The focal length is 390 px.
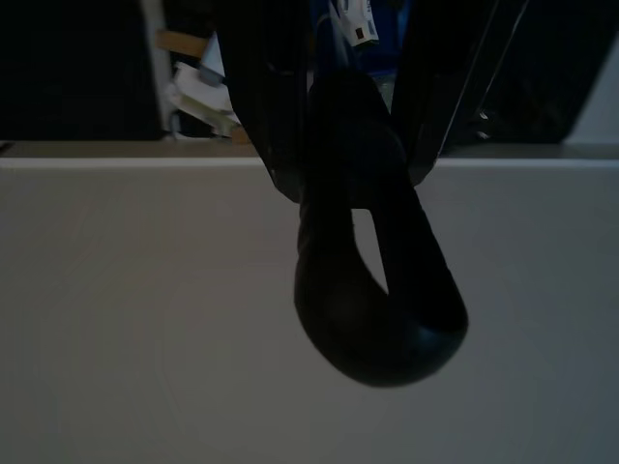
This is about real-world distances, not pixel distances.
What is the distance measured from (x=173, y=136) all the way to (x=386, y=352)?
0.854 metres

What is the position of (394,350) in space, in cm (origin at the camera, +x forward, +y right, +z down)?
(7.0, 1.5, 2.2)

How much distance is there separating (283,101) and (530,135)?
3.153ft

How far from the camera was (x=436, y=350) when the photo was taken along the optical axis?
7.1 centimetres

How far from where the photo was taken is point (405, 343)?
0.070 meters

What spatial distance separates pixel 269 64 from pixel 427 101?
0.096 ft

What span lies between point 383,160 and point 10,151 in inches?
38.04

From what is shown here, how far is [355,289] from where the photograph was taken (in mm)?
74

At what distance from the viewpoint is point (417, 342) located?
7.0cm

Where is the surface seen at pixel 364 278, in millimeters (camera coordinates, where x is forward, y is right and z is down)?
(75, 10, 10)

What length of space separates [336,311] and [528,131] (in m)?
0.958

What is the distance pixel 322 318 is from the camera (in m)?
0.074

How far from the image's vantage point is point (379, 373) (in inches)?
2.79

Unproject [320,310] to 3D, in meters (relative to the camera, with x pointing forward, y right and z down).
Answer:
(0.075, 0.002, 0.016)

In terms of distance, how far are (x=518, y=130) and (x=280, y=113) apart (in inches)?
37.17

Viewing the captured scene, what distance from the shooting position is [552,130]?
0.866m

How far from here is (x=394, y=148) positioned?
2.98 inches

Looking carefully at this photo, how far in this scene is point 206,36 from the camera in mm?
740
